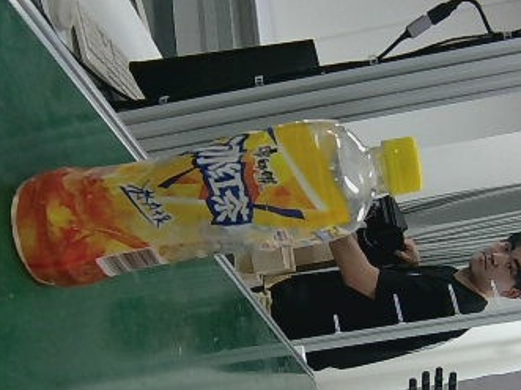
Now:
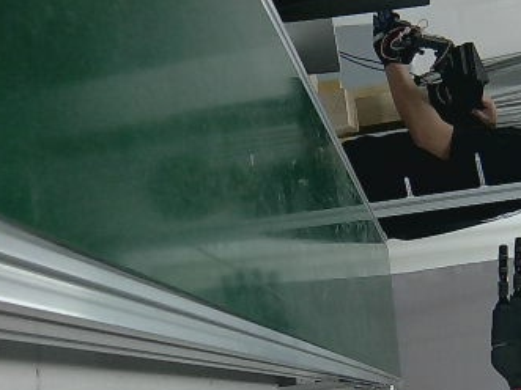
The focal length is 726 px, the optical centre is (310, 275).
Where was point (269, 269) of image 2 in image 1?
out of view
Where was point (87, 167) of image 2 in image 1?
out of view
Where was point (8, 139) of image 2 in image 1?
[46, 389]
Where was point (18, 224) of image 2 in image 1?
out of view
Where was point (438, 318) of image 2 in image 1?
out of view
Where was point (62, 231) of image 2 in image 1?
out of view
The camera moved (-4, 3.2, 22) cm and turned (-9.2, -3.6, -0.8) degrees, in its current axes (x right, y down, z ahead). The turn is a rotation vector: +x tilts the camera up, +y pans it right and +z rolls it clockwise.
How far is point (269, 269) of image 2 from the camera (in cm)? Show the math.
In image 1: out of view, so can't triangulate
Depth ~ 47.1 cm
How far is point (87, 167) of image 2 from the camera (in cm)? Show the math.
In image 1: out of view, so can't triangulate
Depth ~ 23.5 cm
